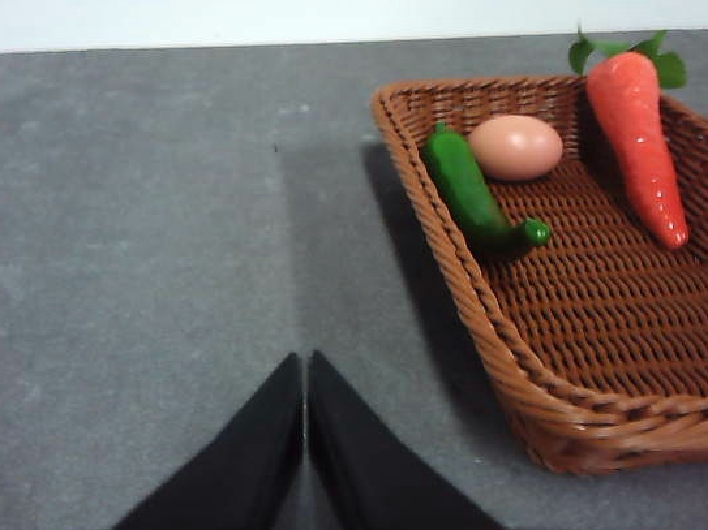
If this photo were mirrored side-to-side, on which side of centre would the basket at x=506, y=343 be: right or left?
A. left
B. right
=> A
Suppose you stand behind the camera facing the same way. Which shoulder, left or right, is the basket at x=506, y=343 farther from?
A. right
B. left
=> B
If something struck the carrot on its right as seen in the photo, would the carrot move toward the edge or the middle of the frame?
A. the middle
B. the edge
=> A
Suppose the carrot gets flicked horizontally so it leaves the picture as soon as possible. Does it go right or left?
A. right
B. left
=> A
